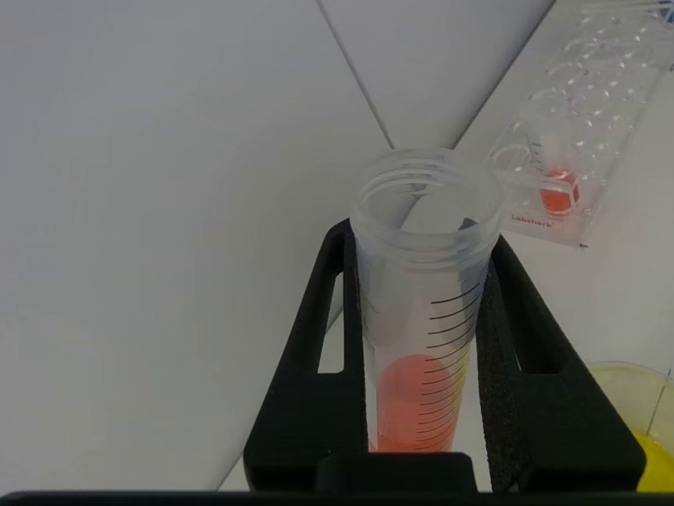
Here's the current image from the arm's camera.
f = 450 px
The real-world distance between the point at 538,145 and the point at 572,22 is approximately 33.2 cm.
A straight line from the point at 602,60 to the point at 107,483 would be 56.7 cm long.
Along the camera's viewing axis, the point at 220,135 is 33.6 cm out.
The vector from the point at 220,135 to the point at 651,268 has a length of 35.7 cm.
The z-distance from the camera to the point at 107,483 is 33.7 cm.
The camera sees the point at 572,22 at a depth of 54.6 cm.
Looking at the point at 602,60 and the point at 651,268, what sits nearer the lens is the point at 651,268.
